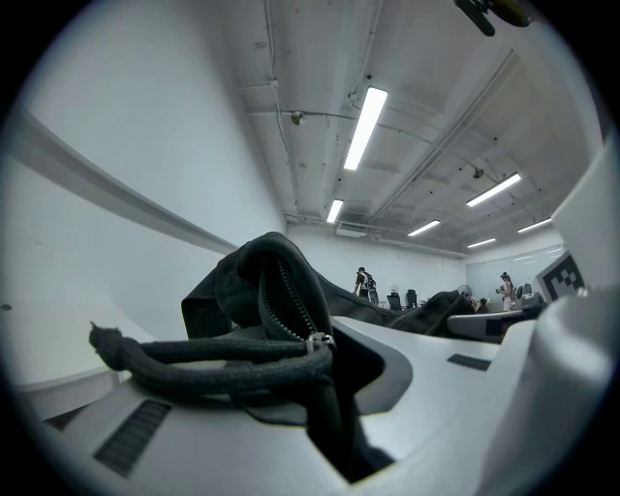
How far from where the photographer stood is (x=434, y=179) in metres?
2.43

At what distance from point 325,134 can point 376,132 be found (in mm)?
787

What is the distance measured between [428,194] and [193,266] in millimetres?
4671

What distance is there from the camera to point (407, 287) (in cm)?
447.5

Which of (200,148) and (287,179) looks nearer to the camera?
(200,148)

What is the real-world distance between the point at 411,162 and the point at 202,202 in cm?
319.9

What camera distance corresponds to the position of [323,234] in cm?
485.8

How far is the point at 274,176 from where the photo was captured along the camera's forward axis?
8.993 ft

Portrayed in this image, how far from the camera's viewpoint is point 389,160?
2.23 metres

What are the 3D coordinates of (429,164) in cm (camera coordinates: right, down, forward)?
(218.1, -148.8, 201.6)

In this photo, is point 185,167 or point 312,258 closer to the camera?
point 185,167

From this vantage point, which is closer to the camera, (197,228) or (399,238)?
(197,228)

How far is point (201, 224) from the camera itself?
1172mm

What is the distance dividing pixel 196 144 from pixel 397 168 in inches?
120.33

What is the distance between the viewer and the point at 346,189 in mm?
3263

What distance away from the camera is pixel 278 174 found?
2688 mm

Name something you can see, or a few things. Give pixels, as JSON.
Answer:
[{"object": "zipped black fabric", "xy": [280, 300]}]

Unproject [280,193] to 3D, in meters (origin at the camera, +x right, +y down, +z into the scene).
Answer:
(-0.687, -1.231, 3.278)
